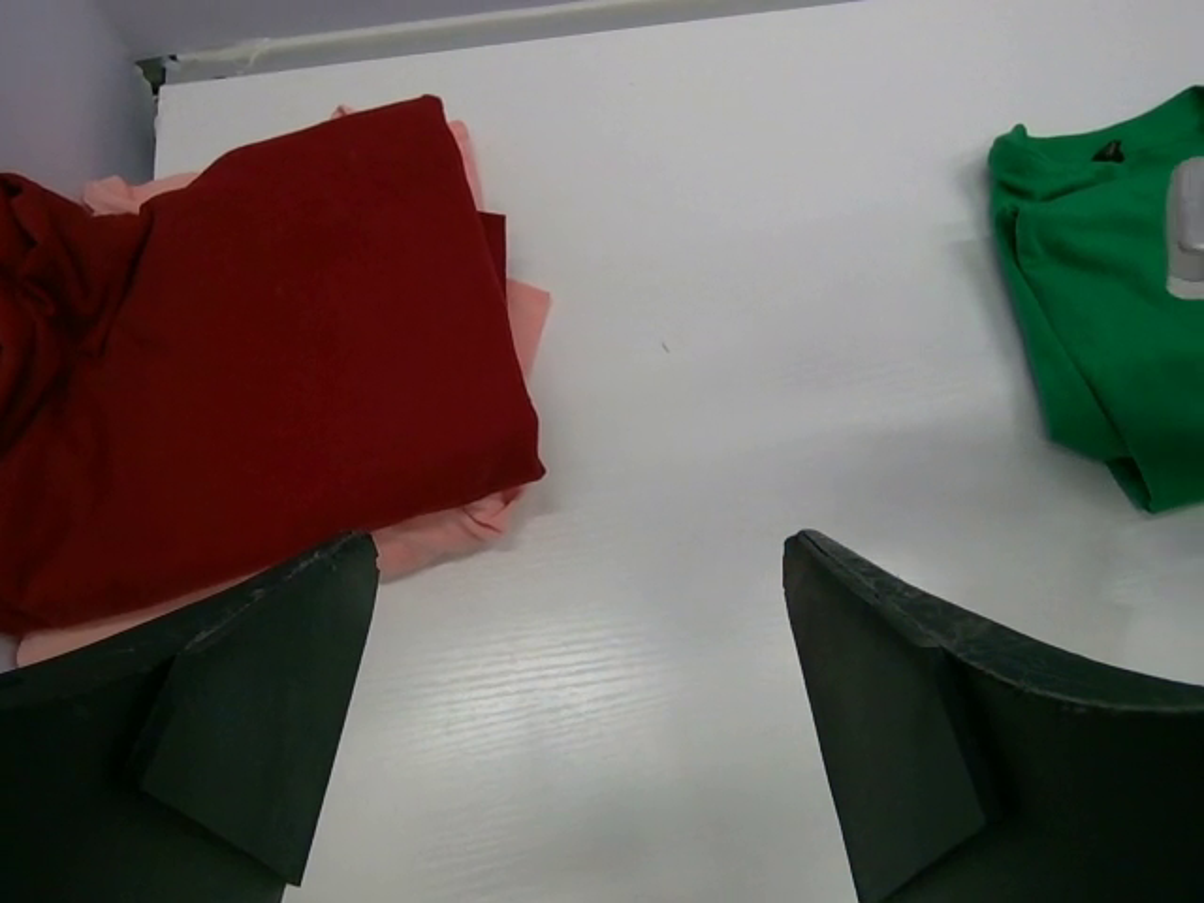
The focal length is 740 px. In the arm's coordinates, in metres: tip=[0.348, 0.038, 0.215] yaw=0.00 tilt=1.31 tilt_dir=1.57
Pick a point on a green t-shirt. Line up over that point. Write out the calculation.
Green t-shirt: pixel (1114, 343)
Where the gripper would land: (601, 682)
Gap right in the image: about 0.266 m
Gap up in the image: about 0.161 m
Image right, in the arm's axes = (cos(yaw), sin(yaw)) = (cos(0.00), sin(0.00)) = (1.000, 0.000)
Image up, in the arm's axes = (-sin(yaw), cos(yaw)) = (0.000, 1.000)
Move = gap right * image right + gap up * image up = 0.266 * (1.000, 0.000) + 0.161 * (0.000, 1.000) = (0.266, 0.161) m
Target = tip + move = (0.348, 0.038) + (0.266, 0.161) = (0.614, 0.199) m
Distance to move = sqrt(0.266^2 + 0.161^2) = 0.311 m
Lined up before moving (within 0.02 m)? 0.311 >= 0.02, so no
